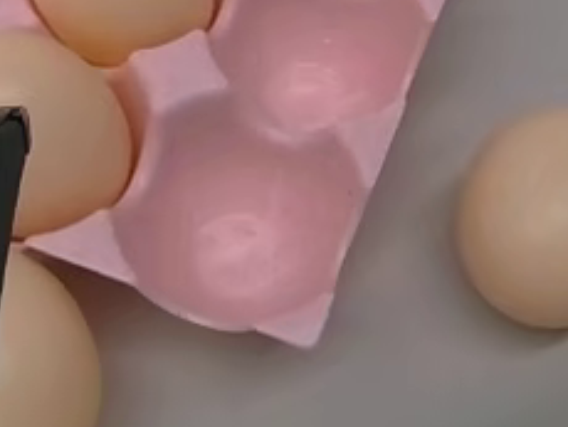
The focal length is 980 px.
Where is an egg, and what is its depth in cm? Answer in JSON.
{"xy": [556, 198], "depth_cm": 18.2}
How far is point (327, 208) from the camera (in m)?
0.194
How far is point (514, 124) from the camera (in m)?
0.198
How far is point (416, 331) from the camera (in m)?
0.198
